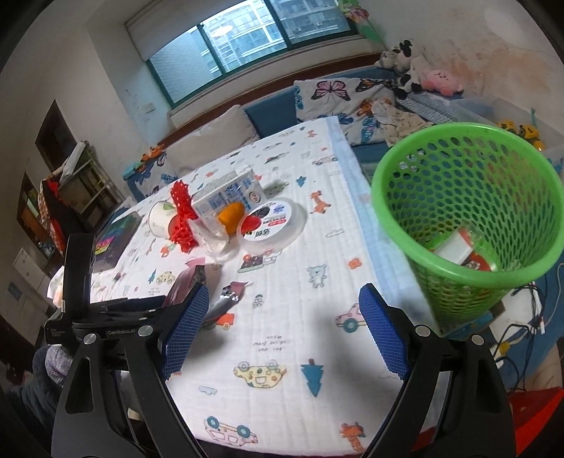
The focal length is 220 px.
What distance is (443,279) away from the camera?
0.145m

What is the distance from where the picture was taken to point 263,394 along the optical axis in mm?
141

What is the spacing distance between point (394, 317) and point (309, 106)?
1229mm

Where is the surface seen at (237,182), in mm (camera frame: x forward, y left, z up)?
(310, 69, 66)

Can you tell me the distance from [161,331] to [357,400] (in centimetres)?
14.0

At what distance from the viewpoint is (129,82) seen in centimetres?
123.7

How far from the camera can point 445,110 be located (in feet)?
2.152

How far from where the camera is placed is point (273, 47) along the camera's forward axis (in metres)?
1.521

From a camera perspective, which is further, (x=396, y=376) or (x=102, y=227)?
(x=102, y=227)

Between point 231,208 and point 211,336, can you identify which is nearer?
point 211,336

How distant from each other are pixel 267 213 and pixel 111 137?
198.0cm

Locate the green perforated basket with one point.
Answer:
(472,211)

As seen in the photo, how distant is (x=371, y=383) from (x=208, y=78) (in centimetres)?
240.3

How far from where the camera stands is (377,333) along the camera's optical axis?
0.087 m

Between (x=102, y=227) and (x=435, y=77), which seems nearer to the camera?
(x=435, y=77)

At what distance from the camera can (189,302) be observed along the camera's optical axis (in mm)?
93

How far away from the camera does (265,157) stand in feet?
1.639

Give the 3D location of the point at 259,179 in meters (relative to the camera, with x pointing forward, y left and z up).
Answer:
(0.419, 0.048, 0.093)
